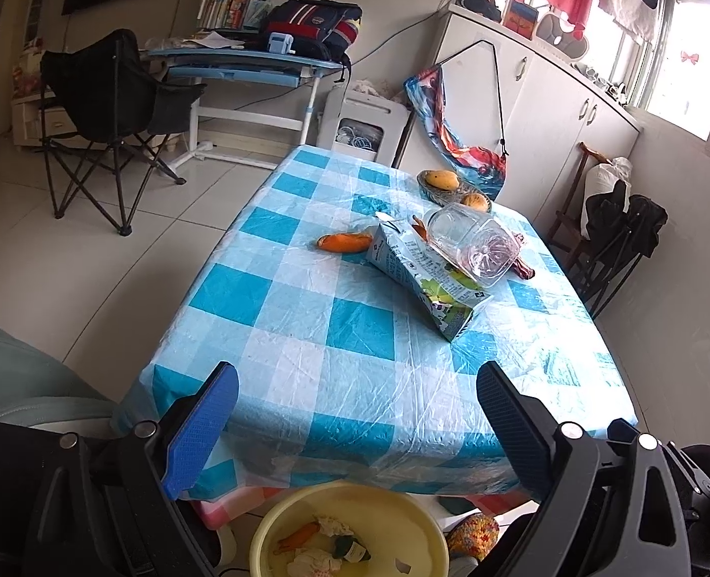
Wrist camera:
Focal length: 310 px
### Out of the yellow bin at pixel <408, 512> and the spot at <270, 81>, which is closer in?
yellow bin at pixel <408, 512>

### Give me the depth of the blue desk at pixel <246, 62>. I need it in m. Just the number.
0.881

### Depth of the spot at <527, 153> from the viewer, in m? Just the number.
1.198

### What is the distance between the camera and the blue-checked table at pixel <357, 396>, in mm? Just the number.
200

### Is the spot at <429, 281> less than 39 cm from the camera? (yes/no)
yes

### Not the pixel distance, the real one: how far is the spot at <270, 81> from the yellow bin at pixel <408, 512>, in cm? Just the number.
122.4

